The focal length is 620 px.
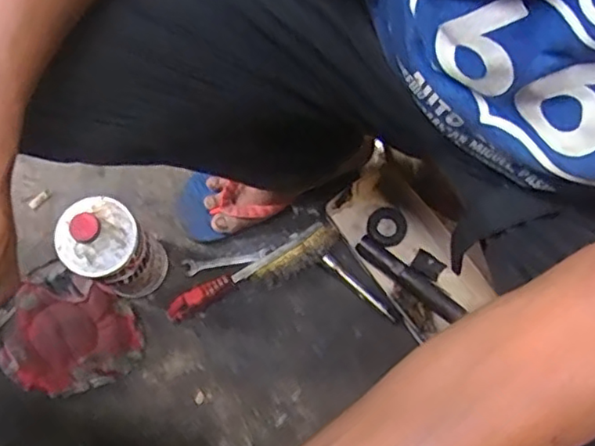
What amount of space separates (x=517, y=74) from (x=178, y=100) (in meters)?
0.238

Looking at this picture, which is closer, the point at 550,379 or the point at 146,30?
the point at 550,379

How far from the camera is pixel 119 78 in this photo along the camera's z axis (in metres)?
0.428

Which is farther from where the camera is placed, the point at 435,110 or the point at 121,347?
the point at 121,347

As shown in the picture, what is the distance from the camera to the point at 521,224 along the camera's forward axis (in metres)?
0.463

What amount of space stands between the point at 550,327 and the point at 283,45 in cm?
27.8

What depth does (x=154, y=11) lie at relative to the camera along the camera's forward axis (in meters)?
0.430

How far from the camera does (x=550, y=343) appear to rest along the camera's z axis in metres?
0.320

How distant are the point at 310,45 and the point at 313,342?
42.7 cm

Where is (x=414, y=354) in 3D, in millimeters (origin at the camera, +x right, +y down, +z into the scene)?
(69, 78, 366)

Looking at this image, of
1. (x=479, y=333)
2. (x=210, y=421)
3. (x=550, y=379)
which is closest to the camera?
(x=550, y=379)

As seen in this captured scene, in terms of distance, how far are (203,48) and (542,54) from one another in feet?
0.781

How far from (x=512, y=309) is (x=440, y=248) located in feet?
1.539

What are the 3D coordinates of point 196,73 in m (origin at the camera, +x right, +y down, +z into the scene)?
(-0.074, -0.110, 0.453)

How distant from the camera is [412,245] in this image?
81.9cm

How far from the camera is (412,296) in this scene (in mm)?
774

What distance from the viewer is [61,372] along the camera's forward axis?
0.759 m

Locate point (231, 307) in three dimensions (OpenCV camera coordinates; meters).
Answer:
(-0.086, 0.109, 0.796)

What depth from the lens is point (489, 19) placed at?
12.47 inches

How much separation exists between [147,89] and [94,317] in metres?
0.423

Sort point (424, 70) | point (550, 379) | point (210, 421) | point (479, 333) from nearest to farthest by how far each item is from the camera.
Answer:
point (550, 379) < point (479, 333) < point (424, 70) < point (210, 421)

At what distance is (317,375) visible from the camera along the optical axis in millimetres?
773
